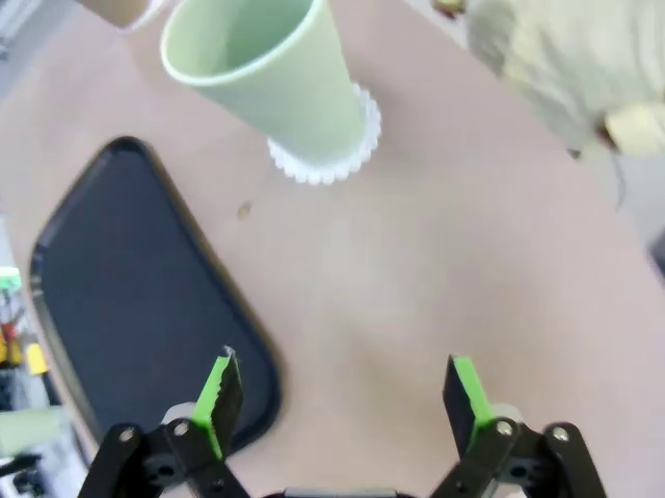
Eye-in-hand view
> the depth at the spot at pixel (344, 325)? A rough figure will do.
28 centimetres
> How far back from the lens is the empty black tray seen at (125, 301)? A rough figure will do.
34 centimetres
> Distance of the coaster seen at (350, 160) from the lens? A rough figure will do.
29 centimetres
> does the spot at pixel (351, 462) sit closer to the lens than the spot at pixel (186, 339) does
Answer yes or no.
Yes
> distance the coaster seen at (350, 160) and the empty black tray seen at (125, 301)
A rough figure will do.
26 centimetres
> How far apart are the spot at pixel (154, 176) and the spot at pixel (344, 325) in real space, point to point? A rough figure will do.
24 centimetres
